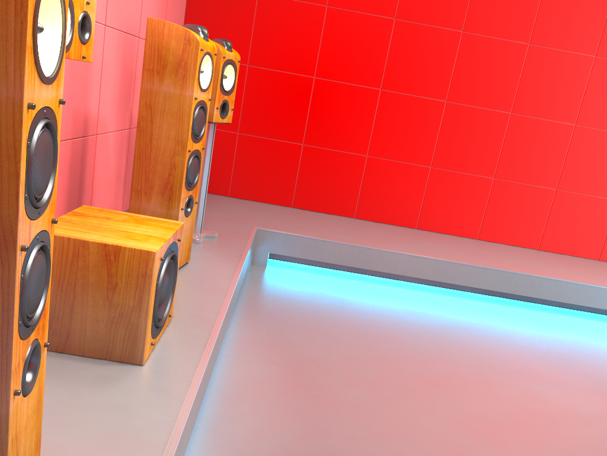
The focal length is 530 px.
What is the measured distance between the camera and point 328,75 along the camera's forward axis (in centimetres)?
389

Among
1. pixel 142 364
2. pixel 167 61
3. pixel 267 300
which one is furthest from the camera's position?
pixel 267 300

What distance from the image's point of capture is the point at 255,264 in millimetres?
3404

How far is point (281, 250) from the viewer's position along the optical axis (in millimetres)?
3381

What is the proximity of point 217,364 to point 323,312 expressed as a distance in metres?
0.86

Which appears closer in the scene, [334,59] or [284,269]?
[284,269]

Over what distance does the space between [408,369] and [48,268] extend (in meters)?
1.80

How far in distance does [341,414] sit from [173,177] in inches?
45.6

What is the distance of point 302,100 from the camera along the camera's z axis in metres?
3.93

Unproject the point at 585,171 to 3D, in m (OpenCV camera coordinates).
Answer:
(2.18, -0.43, 4.06)

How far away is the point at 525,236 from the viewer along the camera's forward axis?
4177mm

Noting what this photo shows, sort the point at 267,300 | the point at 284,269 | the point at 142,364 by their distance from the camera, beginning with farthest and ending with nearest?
the point at 284,269 → the point at 267,300 → the point at 142,364

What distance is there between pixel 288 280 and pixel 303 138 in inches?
49.8

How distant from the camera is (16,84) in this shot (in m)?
0.73

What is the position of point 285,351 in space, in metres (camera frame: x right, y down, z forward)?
(-0.08, 0.55, 2.34)

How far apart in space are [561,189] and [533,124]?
56 centimetres

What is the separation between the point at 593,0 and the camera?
376cm

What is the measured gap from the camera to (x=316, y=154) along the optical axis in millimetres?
4030

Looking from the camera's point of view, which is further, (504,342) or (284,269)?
(284,269)

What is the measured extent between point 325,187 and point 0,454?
336cm

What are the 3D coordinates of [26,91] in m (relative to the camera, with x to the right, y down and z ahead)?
(-0.39, -0.19, 0.74)

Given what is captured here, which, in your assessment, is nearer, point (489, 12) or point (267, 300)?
point (267, 300)

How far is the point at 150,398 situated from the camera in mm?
1413
